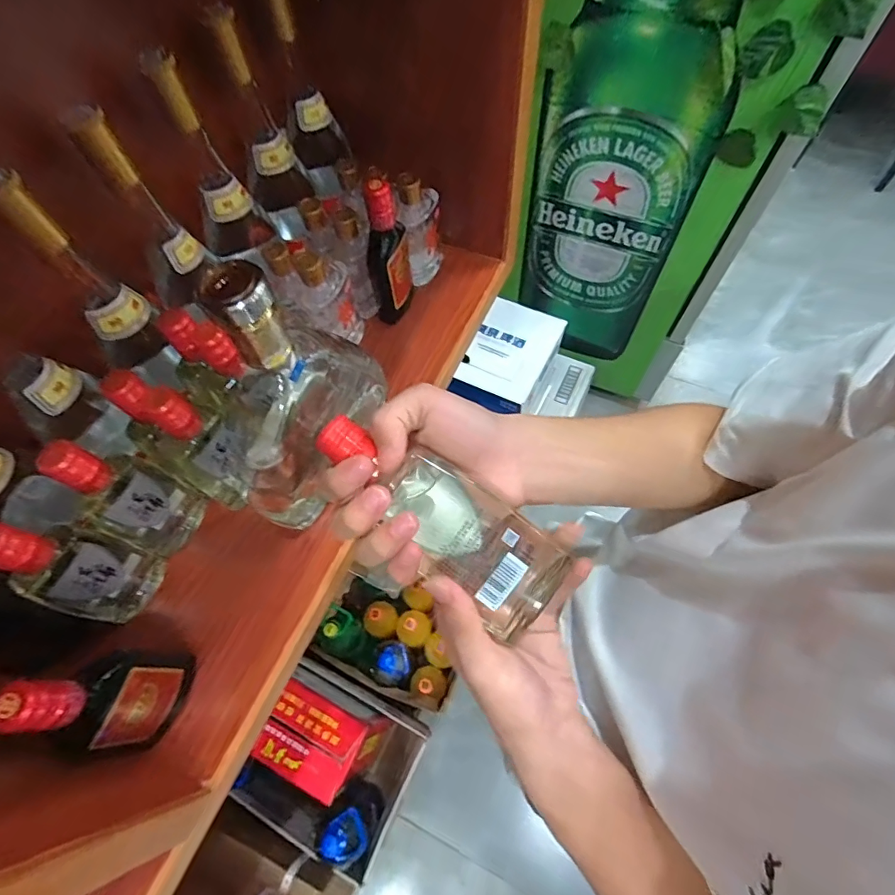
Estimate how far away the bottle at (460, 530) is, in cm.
27.5
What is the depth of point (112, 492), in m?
0.383
